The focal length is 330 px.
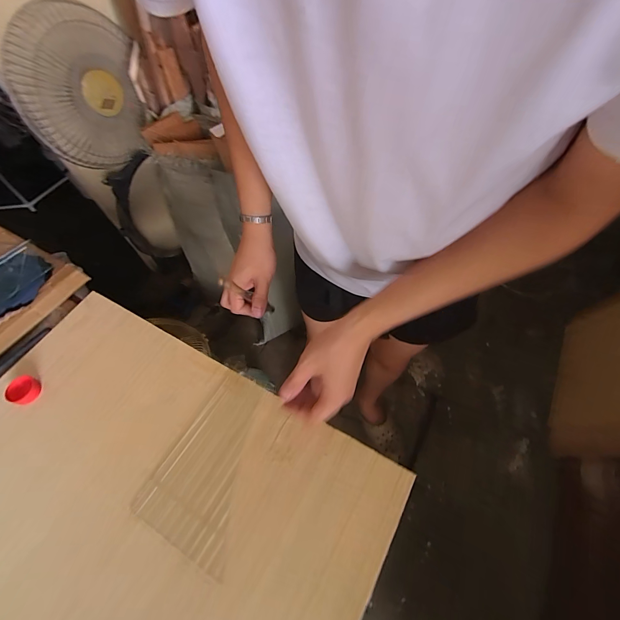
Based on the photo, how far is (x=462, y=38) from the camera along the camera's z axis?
0.154 metres

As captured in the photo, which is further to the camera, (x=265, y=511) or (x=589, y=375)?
(x=589, y=375)

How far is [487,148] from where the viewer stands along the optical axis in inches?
7.29

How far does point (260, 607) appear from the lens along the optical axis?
0.346 metres

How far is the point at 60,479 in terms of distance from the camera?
1.441ft

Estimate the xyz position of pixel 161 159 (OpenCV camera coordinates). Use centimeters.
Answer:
(-43.8, -44.4, 96.9)

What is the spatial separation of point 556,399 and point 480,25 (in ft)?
4.047

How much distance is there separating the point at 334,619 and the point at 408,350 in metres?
0.441

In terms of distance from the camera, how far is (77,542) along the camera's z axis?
0.395m

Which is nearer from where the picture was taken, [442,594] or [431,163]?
[431,163]

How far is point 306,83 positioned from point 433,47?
0.275 feet

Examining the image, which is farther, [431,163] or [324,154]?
[324,154]

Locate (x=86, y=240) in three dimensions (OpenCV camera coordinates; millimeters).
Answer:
(-1302, -404, 1913)

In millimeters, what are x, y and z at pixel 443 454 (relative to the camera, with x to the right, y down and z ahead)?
(437, 472, 1072)

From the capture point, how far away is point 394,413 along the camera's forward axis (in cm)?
112.4

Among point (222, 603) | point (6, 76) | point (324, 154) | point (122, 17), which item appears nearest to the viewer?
point (324, 154)

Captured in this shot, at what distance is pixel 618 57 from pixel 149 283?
7.441 feet

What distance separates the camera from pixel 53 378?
1.670 feet

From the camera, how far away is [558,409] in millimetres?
1034

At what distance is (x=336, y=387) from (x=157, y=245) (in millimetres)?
1375

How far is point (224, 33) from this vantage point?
7.99 inches

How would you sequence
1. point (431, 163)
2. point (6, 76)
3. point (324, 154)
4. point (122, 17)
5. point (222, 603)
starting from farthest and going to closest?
point (122, 17)
point (6, 76)
point (222, 603)
point (324, 154)
point (431, 163)

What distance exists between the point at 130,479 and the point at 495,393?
1124 millimetres
